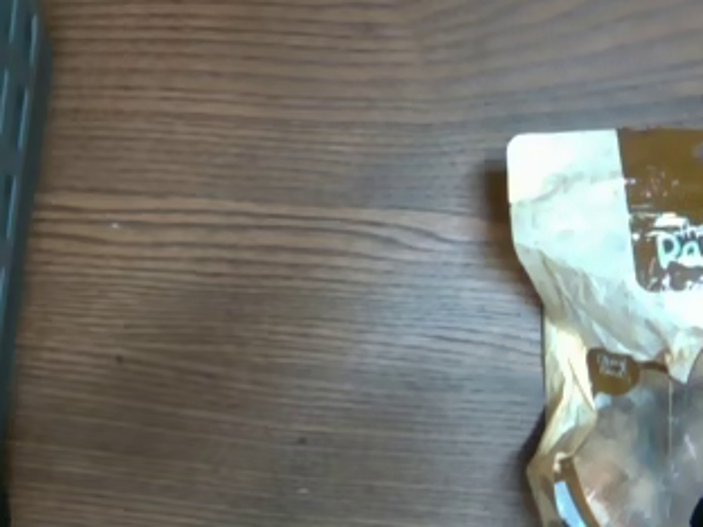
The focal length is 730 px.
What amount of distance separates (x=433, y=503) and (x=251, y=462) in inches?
3.19

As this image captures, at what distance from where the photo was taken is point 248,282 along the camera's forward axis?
330 millimetres

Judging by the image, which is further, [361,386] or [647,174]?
[361,386]

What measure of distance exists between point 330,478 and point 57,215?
0.171 meters

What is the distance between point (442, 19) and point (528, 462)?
0.204 meters

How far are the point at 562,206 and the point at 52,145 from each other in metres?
0.229

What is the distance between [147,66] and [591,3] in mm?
210

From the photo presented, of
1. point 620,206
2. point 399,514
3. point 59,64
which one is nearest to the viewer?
point 620,206

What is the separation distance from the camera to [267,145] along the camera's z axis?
1.099ft

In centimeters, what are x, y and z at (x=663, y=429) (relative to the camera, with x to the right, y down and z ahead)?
(12.2, 6.5, 28.9)

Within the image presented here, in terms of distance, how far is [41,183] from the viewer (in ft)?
1.100

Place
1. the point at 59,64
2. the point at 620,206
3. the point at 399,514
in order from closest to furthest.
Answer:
the point at 620,206 → the point at 399,514 → the point at 59,64

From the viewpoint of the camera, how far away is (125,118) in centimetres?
33.7

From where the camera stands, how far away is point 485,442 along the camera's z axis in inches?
12.64

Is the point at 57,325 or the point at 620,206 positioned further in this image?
the point at 57,325

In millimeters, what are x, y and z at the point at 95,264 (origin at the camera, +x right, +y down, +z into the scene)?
(-116, 0, 331)

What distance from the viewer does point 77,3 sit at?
343 millimetres

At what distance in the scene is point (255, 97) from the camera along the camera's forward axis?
1.106 feet

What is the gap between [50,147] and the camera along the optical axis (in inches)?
13.25

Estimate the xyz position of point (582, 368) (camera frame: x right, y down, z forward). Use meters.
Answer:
(0.098, 0.044, 0.313)

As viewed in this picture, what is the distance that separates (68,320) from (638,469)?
0.815 ft

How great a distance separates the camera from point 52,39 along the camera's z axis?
341 millimetres

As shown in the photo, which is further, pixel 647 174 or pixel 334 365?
pixel 334 365
